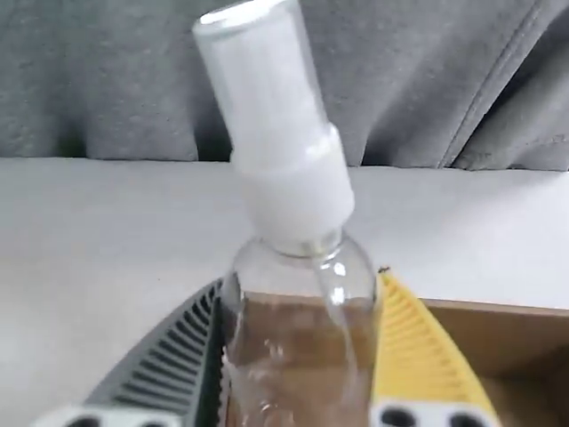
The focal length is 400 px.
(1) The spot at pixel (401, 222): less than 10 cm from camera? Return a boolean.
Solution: false
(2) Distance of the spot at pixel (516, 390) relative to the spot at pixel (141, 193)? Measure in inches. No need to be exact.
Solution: around 9 in
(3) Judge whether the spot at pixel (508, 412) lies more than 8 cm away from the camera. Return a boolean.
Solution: true
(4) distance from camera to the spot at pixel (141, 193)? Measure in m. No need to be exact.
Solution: around 0.26 m
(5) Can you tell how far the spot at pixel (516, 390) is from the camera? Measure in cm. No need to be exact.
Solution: around 18 cm
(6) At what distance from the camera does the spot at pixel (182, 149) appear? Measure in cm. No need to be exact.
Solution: around 27 cm
